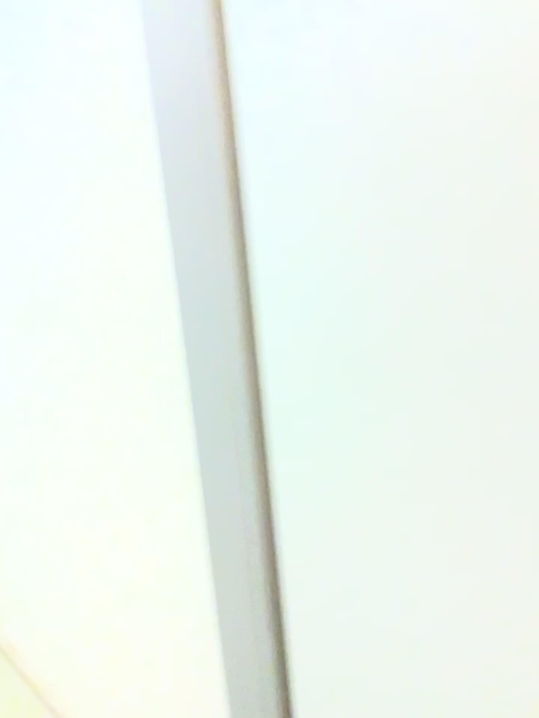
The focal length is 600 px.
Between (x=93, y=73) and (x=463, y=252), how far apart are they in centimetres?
79

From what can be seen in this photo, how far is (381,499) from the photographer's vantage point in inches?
17.2

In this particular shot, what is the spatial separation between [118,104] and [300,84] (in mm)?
516

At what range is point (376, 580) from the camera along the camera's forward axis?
0.47 meters

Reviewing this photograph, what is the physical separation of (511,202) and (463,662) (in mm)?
287

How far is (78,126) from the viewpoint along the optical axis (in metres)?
0.96

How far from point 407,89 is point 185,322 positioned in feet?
1.61

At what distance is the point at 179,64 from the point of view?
26.0 inches

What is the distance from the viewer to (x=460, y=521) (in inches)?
13.8

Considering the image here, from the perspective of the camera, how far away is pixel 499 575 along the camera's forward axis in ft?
1.06

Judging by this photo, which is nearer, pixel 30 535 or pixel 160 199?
pixel 160 199

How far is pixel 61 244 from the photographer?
3.56 ft

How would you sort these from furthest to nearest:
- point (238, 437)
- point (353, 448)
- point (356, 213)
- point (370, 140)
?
point (238, 437) > point (353, 448) > point (356, 213) > point (370, 140)

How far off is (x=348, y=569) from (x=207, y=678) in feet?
2.44

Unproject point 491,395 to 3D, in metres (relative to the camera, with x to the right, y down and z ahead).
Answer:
(0.11, 0.02, 0.30)

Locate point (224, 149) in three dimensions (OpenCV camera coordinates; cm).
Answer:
(-5, -21, 62)

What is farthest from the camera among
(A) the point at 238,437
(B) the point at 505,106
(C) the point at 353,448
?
(A) the point at 238,437

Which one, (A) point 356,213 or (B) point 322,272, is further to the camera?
(B) point 322,272

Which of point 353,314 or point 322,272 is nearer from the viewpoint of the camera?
point 353,314

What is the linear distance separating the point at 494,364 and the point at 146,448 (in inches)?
32.9

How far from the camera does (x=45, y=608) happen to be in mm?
1616

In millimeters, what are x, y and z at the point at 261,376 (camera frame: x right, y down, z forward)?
(-8, 26, 631)

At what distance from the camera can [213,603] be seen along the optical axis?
840mm
